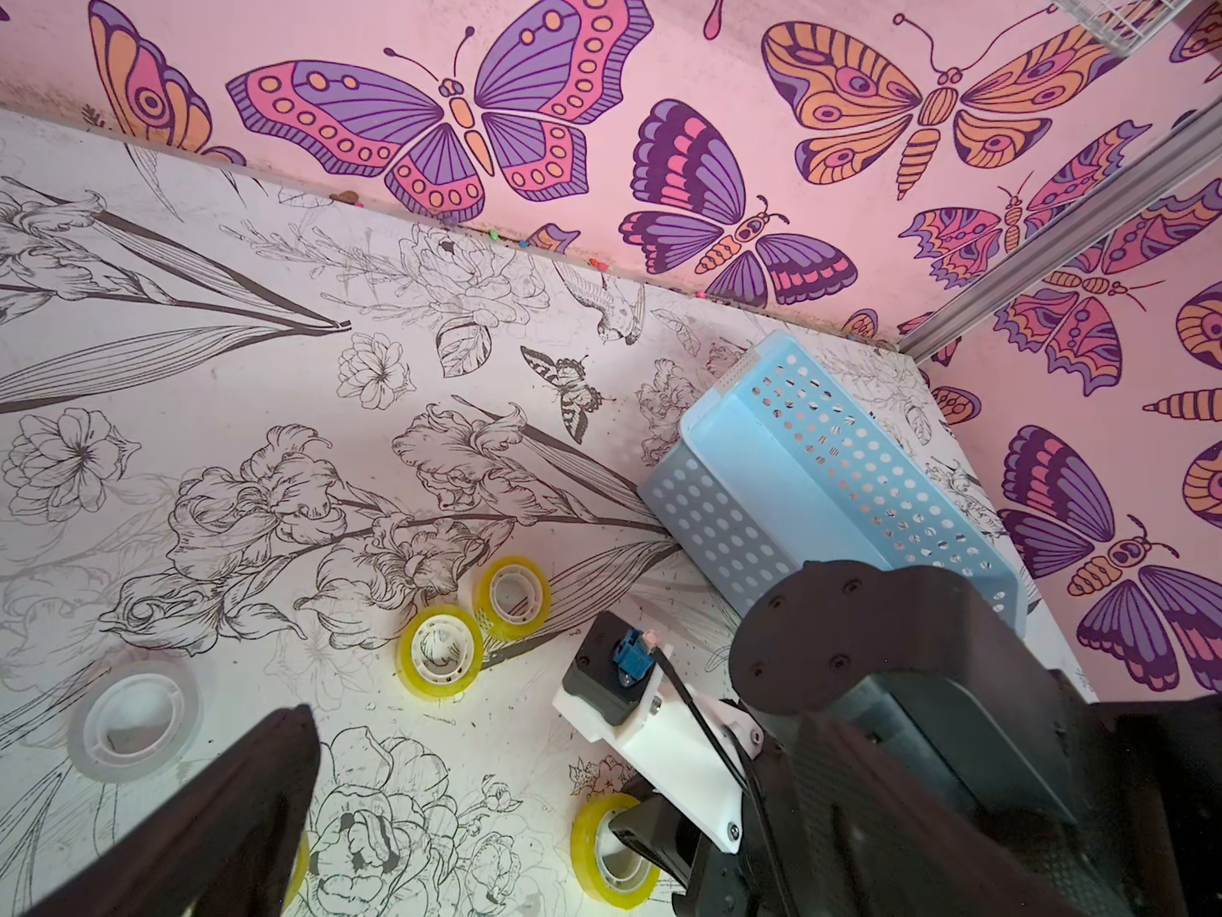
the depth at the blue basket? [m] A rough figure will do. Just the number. 0.50
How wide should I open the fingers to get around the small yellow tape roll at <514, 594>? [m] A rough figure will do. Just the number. 0.05
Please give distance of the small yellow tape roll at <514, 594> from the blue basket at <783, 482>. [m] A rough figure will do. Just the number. 0.30
